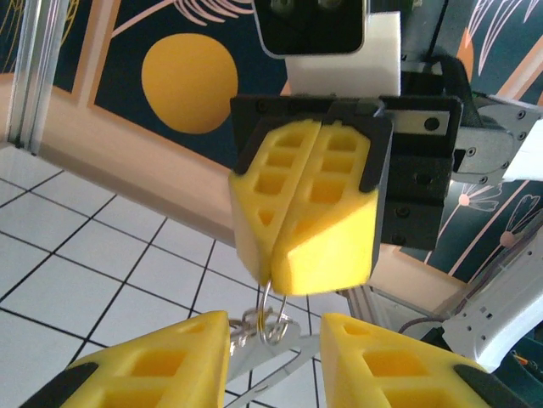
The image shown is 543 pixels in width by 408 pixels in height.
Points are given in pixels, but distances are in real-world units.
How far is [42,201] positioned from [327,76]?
52.2cm

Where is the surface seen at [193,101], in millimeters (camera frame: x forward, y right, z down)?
(628, -144, -195)

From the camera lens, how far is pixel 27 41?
558 mm

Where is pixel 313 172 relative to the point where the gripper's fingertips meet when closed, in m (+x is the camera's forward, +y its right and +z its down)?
(0.017, 0.013, -0.045)

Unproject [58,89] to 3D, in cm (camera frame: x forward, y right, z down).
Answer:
(62.2, -39.6, -21.7)

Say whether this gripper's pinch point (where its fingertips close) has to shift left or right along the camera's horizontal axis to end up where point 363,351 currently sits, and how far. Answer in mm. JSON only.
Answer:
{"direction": "right", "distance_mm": 18}

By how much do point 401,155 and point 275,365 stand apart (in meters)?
0.403

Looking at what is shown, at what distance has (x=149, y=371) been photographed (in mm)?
72

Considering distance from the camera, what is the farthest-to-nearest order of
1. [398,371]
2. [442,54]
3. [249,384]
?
[249,384]
[442,54]
[398,371]

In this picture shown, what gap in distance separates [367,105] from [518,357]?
83.7cm

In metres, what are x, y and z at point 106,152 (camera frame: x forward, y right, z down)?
(0.671, -0.329, -0.107)

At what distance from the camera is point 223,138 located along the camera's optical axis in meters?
0.657

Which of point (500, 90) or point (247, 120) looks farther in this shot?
point (500, 90)

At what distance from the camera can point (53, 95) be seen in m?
0.627

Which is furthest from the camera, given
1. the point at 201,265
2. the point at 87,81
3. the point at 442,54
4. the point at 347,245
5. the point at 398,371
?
the point at 87,81

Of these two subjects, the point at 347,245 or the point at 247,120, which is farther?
the point at 247,120

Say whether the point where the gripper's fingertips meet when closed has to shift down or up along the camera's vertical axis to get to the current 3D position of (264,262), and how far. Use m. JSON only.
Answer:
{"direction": "up", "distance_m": 0.018}

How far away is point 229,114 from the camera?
25.10 inches

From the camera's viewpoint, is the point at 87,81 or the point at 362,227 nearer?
the point at 362,227

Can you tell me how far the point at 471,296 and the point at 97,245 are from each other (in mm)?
794

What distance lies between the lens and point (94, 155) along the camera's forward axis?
675 mm

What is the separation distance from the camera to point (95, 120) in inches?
25.40

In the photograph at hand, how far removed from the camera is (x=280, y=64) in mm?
596

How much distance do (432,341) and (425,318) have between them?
0.349m

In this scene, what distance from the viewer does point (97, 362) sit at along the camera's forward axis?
6.5 cm

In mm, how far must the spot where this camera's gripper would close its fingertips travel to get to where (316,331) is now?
513

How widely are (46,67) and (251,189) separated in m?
0.670
